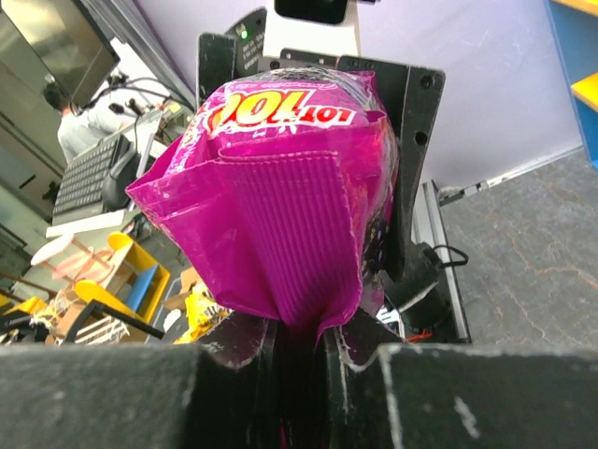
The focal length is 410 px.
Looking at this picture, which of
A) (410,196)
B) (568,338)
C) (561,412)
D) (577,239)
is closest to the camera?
(561,412)

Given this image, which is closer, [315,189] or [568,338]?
[315,189]

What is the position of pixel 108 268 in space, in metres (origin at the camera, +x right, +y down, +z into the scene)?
(-1.332, 0.312, 2.849)

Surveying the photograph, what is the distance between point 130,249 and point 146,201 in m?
3.11

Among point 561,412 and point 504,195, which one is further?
point 504,195

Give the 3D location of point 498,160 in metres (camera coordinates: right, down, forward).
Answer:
(0.366, -0.117, 0.730)

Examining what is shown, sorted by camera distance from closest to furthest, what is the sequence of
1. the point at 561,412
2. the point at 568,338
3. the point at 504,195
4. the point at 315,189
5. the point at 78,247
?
the point at 561,412 < the point at 315,189 < the point at 568,338 < the point at 504,195 < the point at 78,247

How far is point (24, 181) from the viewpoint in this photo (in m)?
4.11

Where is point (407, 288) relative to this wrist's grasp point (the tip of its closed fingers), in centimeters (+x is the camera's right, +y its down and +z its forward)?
(12.6, 5.7, 31.9)

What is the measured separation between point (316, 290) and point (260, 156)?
0.098ft

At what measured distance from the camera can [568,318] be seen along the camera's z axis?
0.45 metres

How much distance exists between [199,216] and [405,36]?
638mm

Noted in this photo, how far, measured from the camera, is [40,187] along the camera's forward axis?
13.756 ft

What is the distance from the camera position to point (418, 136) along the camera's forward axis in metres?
0.22

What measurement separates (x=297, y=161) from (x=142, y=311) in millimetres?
2882

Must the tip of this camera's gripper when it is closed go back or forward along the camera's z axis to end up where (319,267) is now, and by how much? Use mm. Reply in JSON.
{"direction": "back", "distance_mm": 69}

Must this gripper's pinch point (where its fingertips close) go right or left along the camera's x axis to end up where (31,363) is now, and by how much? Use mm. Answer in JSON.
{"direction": "left", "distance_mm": 24}

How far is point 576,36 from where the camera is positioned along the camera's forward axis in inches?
18.74

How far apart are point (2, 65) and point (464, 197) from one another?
464.8 centimetres

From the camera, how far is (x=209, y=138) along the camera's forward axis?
3.44 inches

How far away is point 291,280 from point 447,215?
662 mm

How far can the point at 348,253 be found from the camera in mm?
78

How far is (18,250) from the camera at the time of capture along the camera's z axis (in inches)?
163.03

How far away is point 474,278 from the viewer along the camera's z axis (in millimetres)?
565

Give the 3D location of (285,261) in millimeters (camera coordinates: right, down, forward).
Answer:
(-3, 7, 80)

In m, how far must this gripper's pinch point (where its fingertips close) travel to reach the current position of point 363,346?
0.07

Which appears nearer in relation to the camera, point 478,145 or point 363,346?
point 363,346
